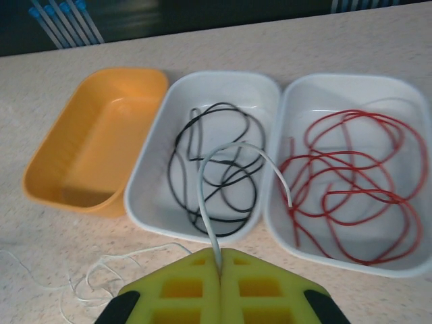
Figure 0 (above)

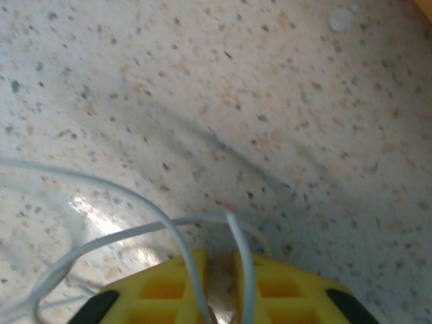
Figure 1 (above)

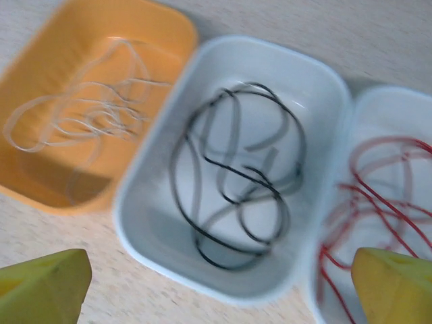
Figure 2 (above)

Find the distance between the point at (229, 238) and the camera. 27.1 cm
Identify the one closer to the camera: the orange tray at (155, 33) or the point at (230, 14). the orange tray at (155, 33)
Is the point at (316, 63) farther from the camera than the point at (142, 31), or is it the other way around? the point at (142, 31)
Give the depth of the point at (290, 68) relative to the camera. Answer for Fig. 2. 28.8 cm
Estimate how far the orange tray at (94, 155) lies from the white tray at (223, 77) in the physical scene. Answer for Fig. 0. 24.4 cm
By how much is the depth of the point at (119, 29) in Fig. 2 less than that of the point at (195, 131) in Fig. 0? 8.3 cm
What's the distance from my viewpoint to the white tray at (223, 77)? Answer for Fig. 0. 39.1 cm
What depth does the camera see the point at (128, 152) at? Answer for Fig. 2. 30.0 cm
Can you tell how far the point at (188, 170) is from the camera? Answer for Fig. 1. 9.3 cm
